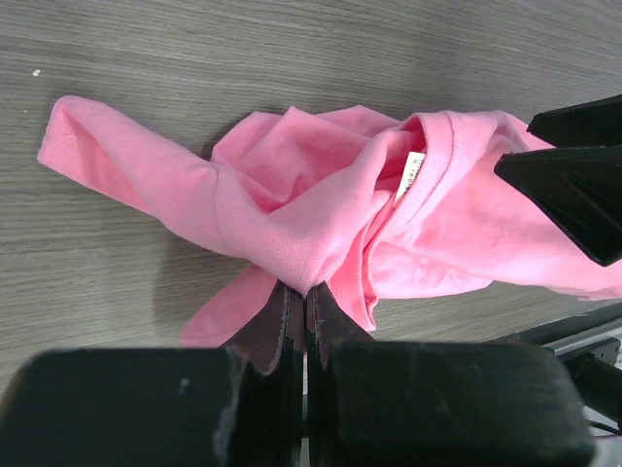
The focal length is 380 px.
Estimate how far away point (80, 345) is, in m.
0.212
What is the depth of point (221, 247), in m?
0.163
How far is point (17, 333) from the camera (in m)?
0.197
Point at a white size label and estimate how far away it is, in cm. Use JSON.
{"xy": [409, 174], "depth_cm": 19.3}
